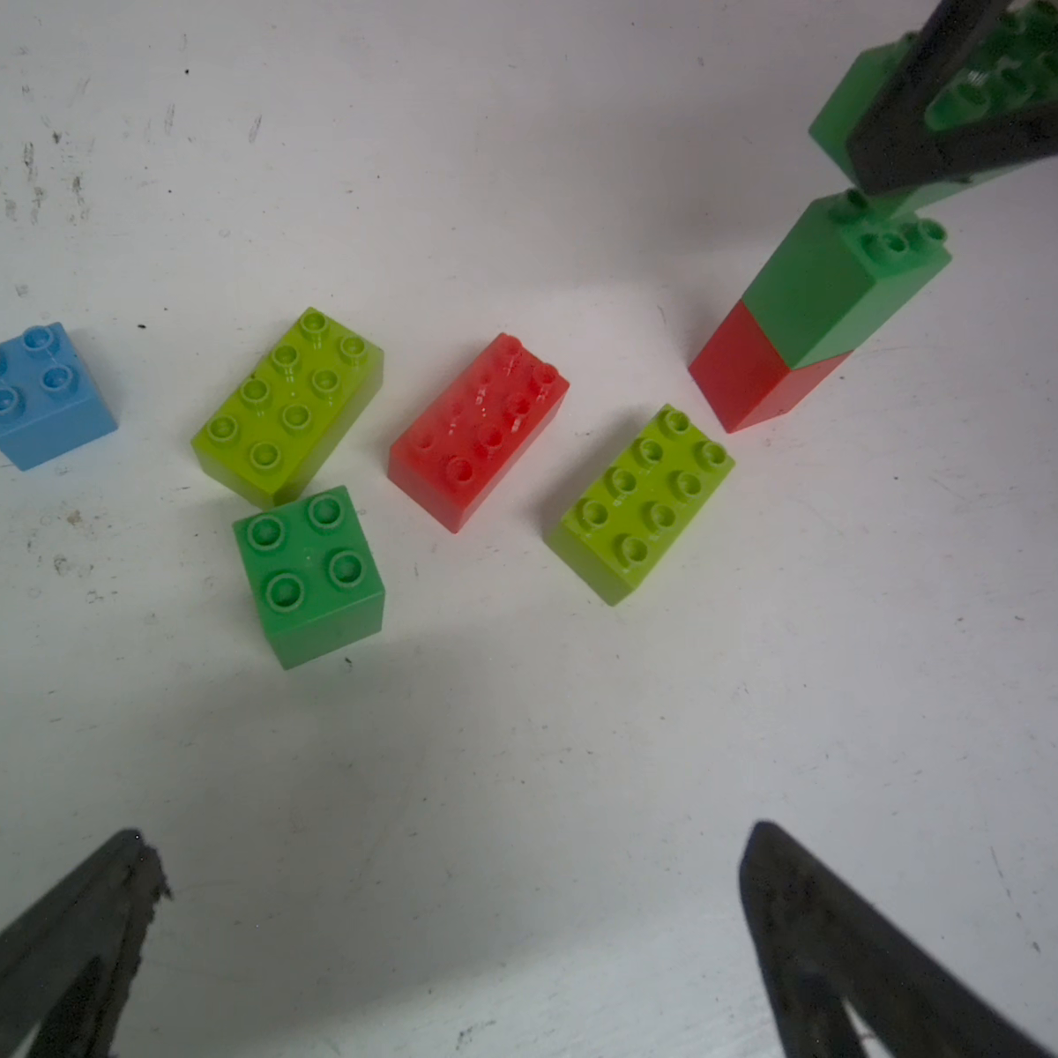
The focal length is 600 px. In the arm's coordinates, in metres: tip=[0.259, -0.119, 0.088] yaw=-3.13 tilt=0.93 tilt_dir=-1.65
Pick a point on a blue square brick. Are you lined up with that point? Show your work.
Blue square brick: at (34, 393)
Spot straight below the gripper: (417, 845)
Error right in the image: about -0.123 m
Error up in the image: about 0.116 m
Image right, in the arm's axes = (cos(yaw), sin(yaw)) = (cos(-3.13), sin(-3.13)) = (-1.000, -0.012)
Image up, in the arm's axes = (-sin(yaw), cos(yaw)) = (0.012, -1.000)
Move = error right * image right + error up * image up = -0.123 * (-1.000, -0.012) + 0.116 * (0.012, -1.000) = (0.124, -0.115) m
Target = tip + move = (0.259, -0.119) + (0.124, -0.115) = (0.383, -0.234) m
Length of the move = sqrt(0.124^2 + (-0.115)^2) = 0.169 m
Lined up (within 0.02 m)? 0.169 >= 0.02, so no
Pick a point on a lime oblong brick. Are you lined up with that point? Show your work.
Lime oblong brick: at (638, 503)
Spot straight below the gripper: (417, 845)
Error right in the image: about 0.069 m
Error up in the image: about 0.094 m
Image right, in the arm's axes = (cos(yaw), sin(yaw)) = (cos(-3.13), sin(-3.13)) = (-1.000, -0.012)
Image up, in the arm's axes = (-sin(yaw), cos(yaw)) = (0.012, -1.000)
Move = error right * image right + error up * image up = 0.069 * (-1.000, -0.012) + 0.094 * (0.012, -1.000) = (-0.068, -0.095) m
Target = tip + move = (0.259, -0.119) + (-0.068, -0.095) = (0.191, -0.214) m
Length of the move = sqrt((-0.068)^2 + (-0.095)^2) = 0.117 m
Lined up (within 0.02 m)? 0.117 >= 0.02, so no
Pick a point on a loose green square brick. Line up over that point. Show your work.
Loose green square brick: at (310, 578)
Spot straight below the gripper: (417, 845)
Error right in the image: about -0.032 m
Error up in the image: about 0.057 m
Image right, in the arm's axes = (cos(yaw), sin(yaw)) = (cos(-3.13), sin(-3.13)) = (-1.000, -0.012)
Image up, in the arm's axes = (-sin(yaw), cos(yaw)) = (0.012, -1.000)
Move = error right * image right + error up * image up = -0.032 * (-1.000, -0.012) + 0.057 * (0.012, -1.000) = (0.033, -0.057) m
Target = tip + move = (0.259, -0.119) + (0.033, -0.057) = (0.292, -0.176) m
Length of the move = sqrt(0.033^2 + (-0.057)^2) = 0.066 m
Lined up before the move (within 0.02 m)? 0.066 >= 0.02, so no
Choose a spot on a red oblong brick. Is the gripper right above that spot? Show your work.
Red oblong brick: at (478, 430)
Spot straight below the gripper: (417, 845)
Error right in the image: about 0.015 m
Error up in the image: about 0.114 m
Image right, in the arm's axes = (cos(yaw), sin(yaw)) = (cos(-3.13), sin(-3.13)) = (-1.000, -0.012)
Image up, in the arm's axes = (-sin(yaw), cos(yaw)) = (0.012, -1.000)
Move = error right * image right + error up * image up = 0.015 * (-1.000, -0.012) + 0.114 * (0.012, -1.000) = (-0.014, -0.114) m
Target = tip + move = (0.259, -0.119) + (-0.014, -0.114) = (0.245, -0.233) m
Length of the move = sqrt((-0.014)^2 + (-0.114)^2) = 0.115 m
Lined up (within 0.02 m)? 0.115 >= 0.02, so no
